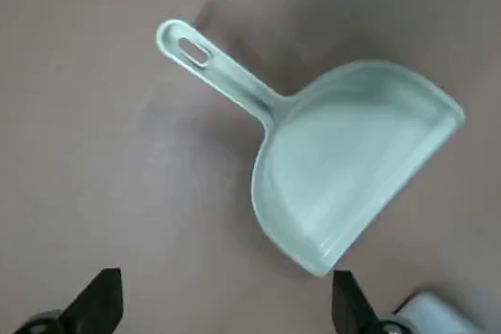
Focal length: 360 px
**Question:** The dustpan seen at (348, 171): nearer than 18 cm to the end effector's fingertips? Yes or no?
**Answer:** No

